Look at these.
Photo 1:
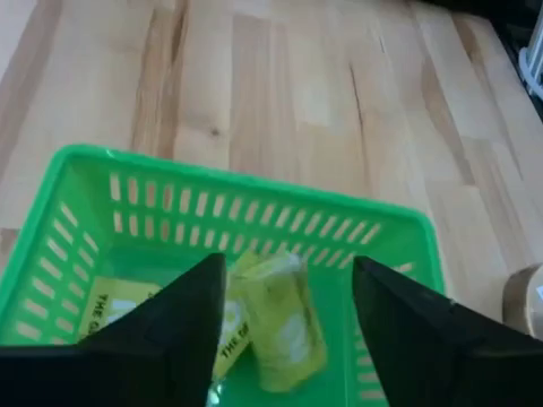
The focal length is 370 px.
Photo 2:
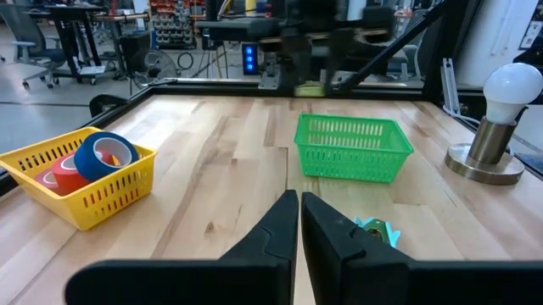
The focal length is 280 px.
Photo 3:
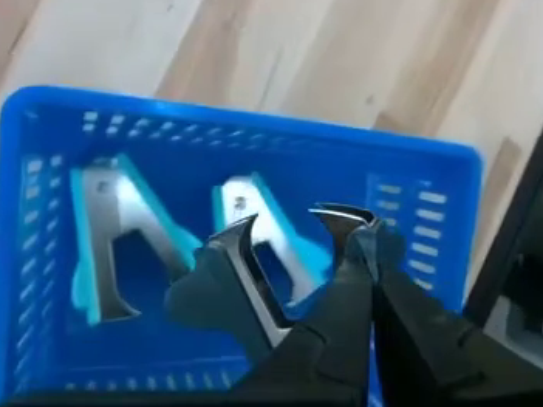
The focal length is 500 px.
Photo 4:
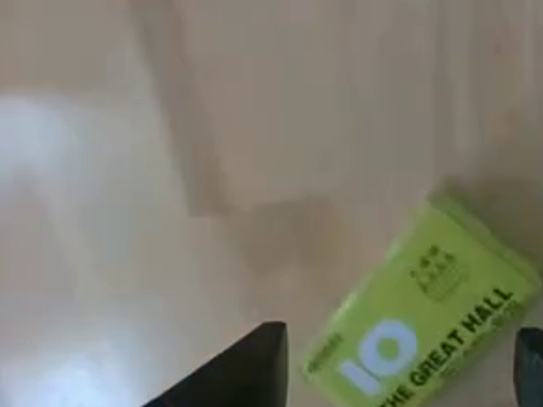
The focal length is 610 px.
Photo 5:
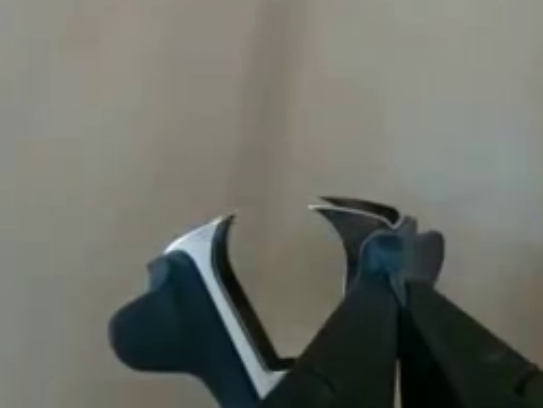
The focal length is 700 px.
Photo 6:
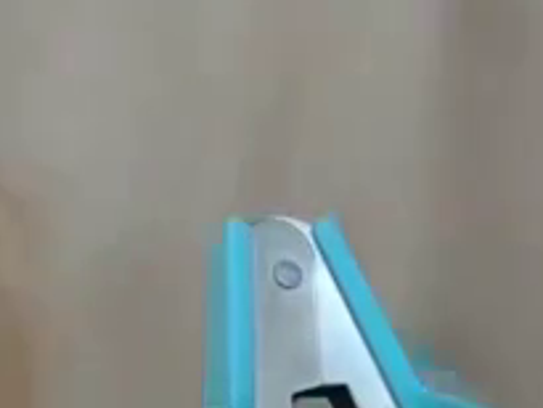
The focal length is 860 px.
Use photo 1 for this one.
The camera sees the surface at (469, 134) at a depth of 367 millimetres.
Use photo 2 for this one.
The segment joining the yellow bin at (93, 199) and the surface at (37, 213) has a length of 91 millimetres.
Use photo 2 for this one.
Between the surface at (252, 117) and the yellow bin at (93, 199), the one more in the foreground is the yellow bin at (93, 199).
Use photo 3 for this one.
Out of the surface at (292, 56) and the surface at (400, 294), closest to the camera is the surface at (400, 294).
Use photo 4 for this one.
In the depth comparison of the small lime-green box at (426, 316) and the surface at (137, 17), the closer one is the small lime-green box at (426, 316).
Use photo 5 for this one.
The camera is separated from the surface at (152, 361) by 161 millimetres.
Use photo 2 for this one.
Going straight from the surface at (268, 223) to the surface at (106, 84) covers 3645 millimetres.
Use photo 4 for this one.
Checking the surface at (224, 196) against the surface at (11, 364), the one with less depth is the surface at (224, 196).
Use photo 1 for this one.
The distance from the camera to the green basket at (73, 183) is 154 millimetres.
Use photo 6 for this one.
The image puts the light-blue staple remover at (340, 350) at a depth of 136 millimetres.
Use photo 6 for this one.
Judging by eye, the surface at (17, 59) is 199 millimetres from the camera.
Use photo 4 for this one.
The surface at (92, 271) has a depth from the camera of 211 millimetres.
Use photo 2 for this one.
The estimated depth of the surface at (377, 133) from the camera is 456 millimetres.
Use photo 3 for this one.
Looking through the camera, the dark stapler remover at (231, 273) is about 153 millimetres away.
